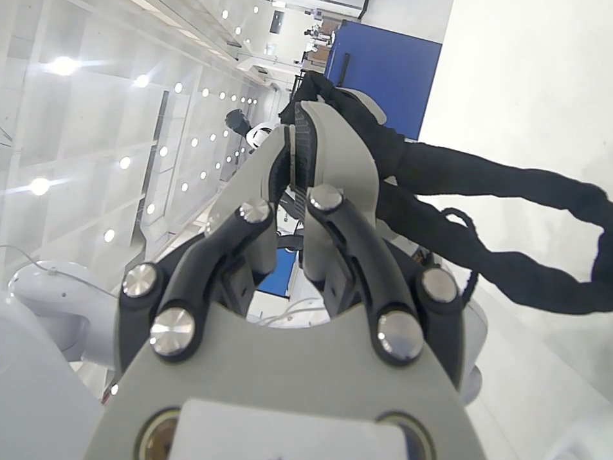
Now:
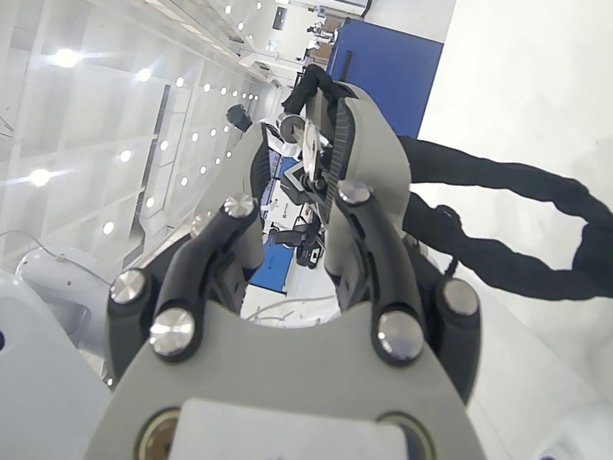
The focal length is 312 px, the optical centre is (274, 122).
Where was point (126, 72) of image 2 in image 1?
[124, 79]
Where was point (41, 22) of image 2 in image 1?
[38, 30]
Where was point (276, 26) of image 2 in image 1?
[273, 30]
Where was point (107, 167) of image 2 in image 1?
[106, 174]
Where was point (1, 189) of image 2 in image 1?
[1, 199]
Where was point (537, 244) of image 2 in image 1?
[546, 247]
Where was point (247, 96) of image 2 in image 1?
[246, 101]
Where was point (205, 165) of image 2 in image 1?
[205, 170]
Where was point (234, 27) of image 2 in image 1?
[231, 31]
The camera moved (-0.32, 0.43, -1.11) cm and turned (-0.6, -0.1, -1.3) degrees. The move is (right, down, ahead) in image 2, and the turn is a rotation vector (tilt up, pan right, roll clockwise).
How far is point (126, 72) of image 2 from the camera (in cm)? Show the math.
Match in image 1: (124, 79)
Lens distortion: small
Corrected for the turn = (124, 79) rotated by (0.6, 0.1, 1.3) degrees = (125, 72)
Shift in x = 125 - 126 = -1 px, too small to triangulate
Depth by eye ≈ 427.9 cm
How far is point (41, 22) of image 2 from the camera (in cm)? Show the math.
Match in image 1: (38, 30)
Lens distortion: too large to triangulate
Depth by eye ≈ 296.9 cm
